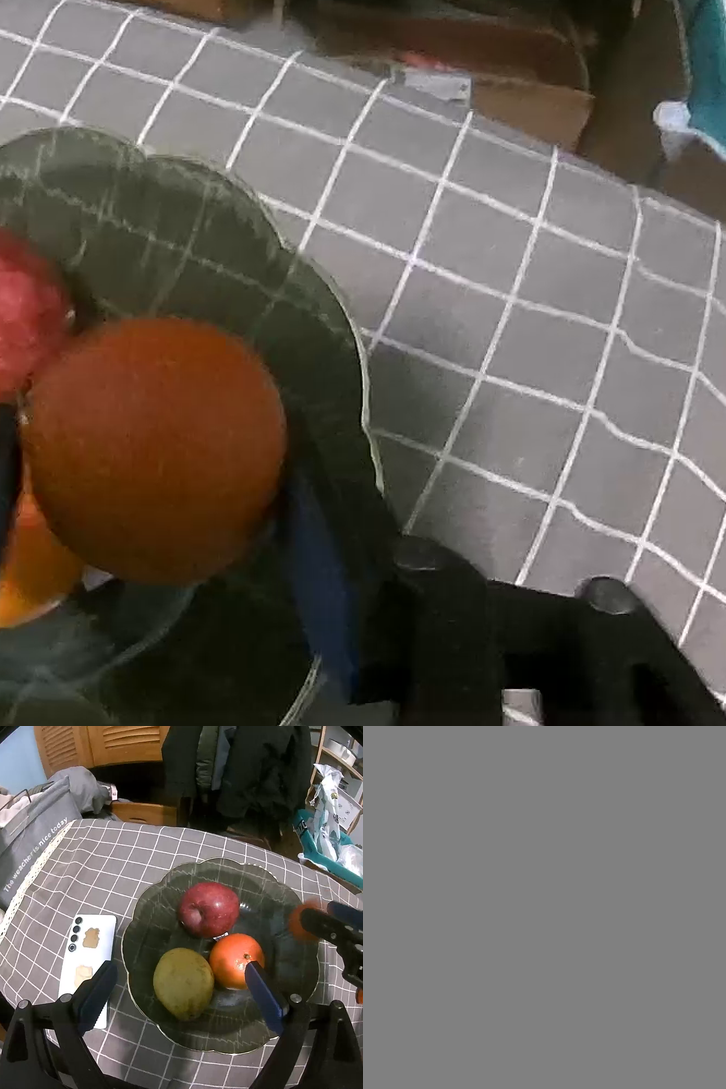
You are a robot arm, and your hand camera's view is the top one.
distant one of the surface at (582, 14), the surface at (27, 283): the surface at (582, 14)
distant one of the surface at (483, 7), the surface at (551, 426): the surface at (483, 7)
distant one of the surface at (118, 345), the surface at (135, 141): the surface at (135, 141)
the surface at (483, 7) → the surface at (135, 141) length: 552 millimeters
